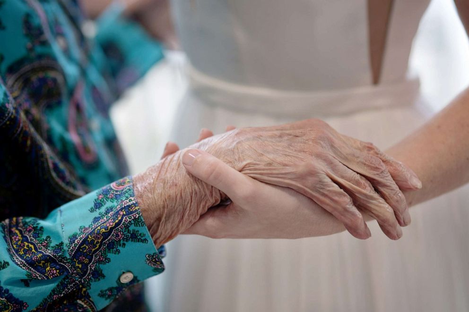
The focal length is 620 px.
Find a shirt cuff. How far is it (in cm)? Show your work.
Pixel: (109, 242)
Opposite edges: (101, 188), (116, 296)
Apparent size = sqrt((116 - 101)^2 + (296 - 188)^2) = 109 px
Actual size: about 9.0 cm
Depth = focal length * actual size / apparent size = 620 * 9.0 / 109 = 51.2 cm
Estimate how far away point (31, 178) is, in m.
0.574
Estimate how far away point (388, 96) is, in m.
0.628
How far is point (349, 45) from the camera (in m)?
0.595
